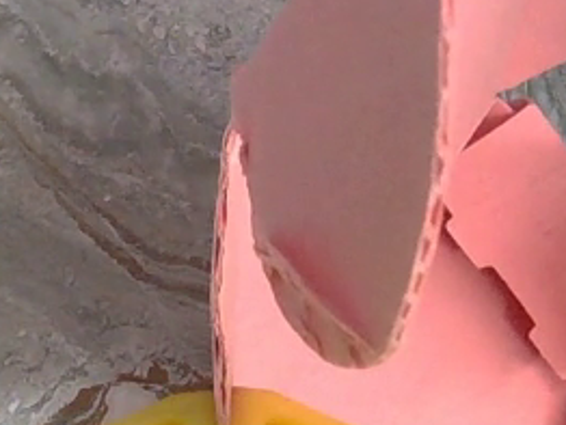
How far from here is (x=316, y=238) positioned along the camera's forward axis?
0.270 ft

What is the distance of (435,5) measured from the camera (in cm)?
6.2

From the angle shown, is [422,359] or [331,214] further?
[422,359]

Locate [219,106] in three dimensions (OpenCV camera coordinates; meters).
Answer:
(-0.018, -0.030, 0.236)

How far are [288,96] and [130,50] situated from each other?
14.7 cm

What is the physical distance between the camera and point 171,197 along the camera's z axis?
0.220 m

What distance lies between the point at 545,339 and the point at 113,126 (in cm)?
13.9

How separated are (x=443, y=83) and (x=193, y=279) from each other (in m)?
0.160

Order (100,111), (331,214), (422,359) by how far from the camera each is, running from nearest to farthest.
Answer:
(331,214) → (100,111) → (422,359)

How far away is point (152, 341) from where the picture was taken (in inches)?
8.14

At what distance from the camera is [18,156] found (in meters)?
0.195

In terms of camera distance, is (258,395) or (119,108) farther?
(119,108)

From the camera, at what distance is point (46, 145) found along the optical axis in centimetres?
20.0

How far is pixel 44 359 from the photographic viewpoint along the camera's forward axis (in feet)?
0.620

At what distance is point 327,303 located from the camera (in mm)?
83

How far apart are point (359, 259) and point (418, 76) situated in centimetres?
1.9

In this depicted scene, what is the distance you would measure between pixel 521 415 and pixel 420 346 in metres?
0.044

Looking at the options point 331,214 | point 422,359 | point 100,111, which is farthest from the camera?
point 422,359

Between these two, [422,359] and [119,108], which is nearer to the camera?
[119,108]

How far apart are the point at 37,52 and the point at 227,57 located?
59 mm

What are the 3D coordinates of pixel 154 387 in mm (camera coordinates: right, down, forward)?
(-31, 41, 205)

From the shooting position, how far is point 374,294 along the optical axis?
0.076 meters

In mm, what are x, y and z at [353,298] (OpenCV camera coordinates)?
(6, 8, 79)
